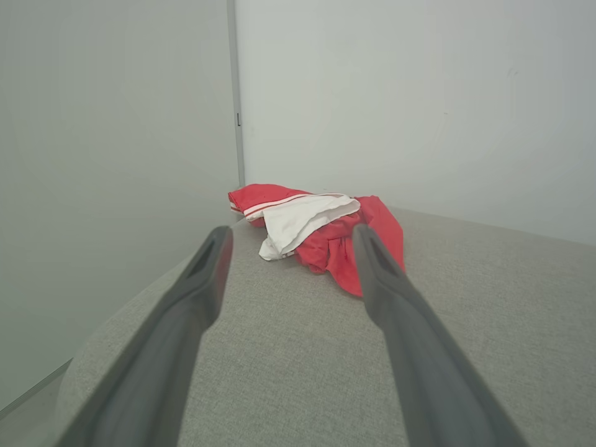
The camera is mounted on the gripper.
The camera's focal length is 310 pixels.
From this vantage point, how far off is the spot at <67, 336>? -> 57 centimeters.
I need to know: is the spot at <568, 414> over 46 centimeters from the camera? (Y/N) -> N.
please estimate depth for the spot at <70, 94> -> 48 centimeters.
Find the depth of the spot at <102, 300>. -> 62 centimeters.
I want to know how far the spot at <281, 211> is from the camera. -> 39 centimeters.
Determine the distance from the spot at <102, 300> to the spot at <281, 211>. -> 47 centimeters.
